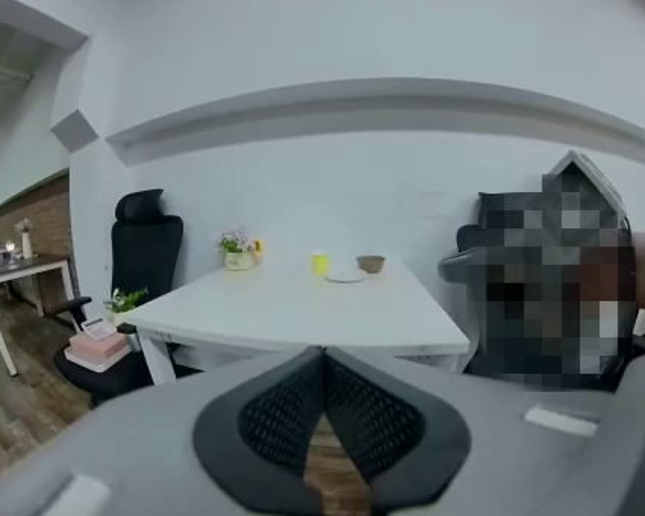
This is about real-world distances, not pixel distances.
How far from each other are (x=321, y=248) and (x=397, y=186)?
414 mm

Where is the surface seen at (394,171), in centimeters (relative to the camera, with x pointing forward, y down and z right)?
(87.4, -35.2, 29.7)

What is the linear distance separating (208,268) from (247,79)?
0.886 metres

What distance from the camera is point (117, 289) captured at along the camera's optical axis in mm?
863

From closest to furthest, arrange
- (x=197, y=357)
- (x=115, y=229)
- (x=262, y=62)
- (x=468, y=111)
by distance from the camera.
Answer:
(x=262, y=62)
(x=468, y=111)
(x=115, y=229)
(x=197, y=357)

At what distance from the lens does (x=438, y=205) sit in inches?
34.53

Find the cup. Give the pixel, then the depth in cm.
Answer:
(318,261), 85.6 cm

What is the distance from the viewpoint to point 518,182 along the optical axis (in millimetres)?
800

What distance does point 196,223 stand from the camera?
3.424 ft

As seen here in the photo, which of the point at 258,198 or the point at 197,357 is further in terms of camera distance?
the point at 197,357

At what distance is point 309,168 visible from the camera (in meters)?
0.918

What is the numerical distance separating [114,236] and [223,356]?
2.941 ft

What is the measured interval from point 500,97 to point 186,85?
1358 millimetres

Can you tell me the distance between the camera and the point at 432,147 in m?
0.829

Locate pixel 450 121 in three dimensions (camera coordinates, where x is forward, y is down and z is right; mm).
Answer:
(793, -568, 546)

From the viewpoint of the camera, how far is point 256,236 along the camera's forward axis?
1.014 metres

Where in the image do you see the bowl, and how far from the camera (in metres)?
(371, 265), 0.828 metres

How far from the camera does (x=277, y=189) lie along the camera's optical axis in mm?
955

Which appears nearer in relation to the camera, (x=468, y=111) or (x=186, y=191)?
(x=468, y=111)
